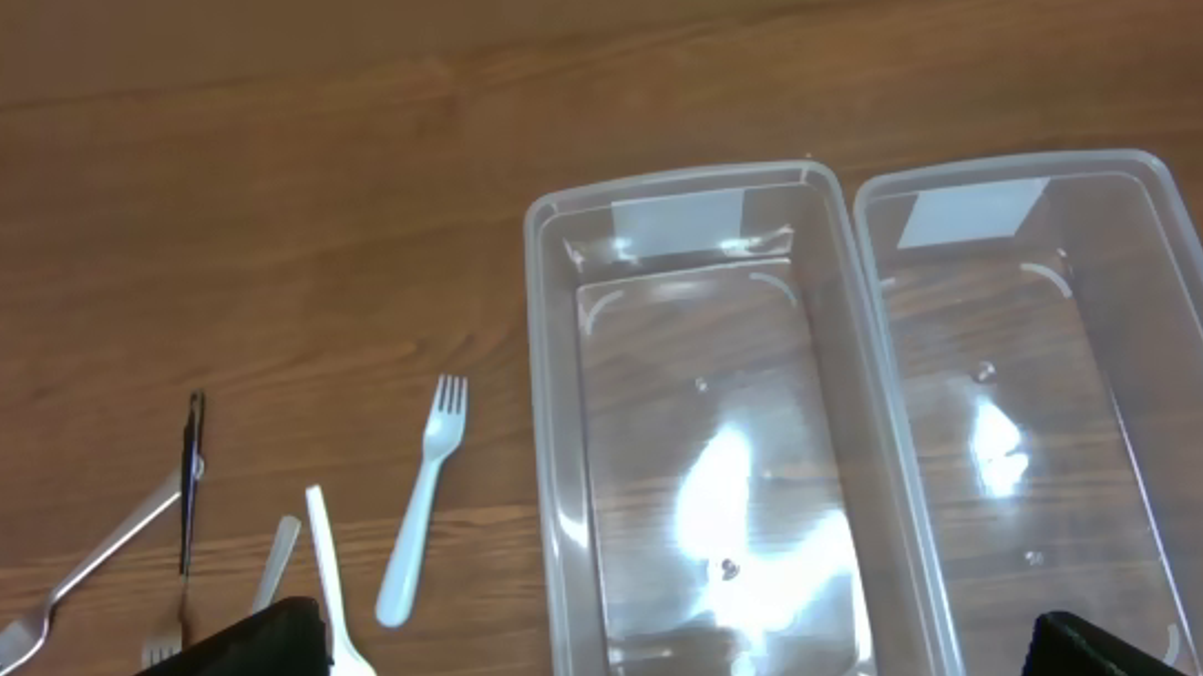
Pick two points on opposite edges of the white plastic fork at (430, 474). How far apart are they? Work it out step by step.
True span ≈ 16.2 cm
Opposite edges: (388, 626), (458, 378)
Apparent span = √((458 - 388)² + (626 - 378)²) = 258 px
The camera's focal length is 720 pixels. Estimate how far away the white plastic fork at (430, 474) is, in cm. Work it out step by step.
Depth = focal length × true span / apparent span = 720 × 16.2 / 258 = 45.2 cm
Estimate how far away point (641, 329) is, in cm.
49.8
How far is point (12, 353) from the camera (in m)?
0.509
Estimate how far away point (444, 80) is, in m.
0.576
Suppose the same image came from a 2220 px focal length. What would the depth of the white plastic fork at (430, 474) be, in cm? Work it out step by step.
Depth = focal length × true span / apparent span = 2220 × 16.2 / 258 = 139.4 cm
